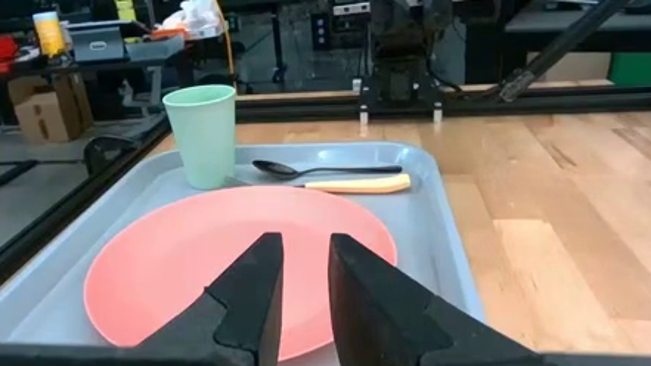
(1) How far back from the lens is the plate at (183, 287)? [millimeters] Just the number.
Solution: 387
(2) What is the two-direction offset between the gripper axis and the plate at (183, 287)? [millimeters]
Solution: 74 left; 165 down
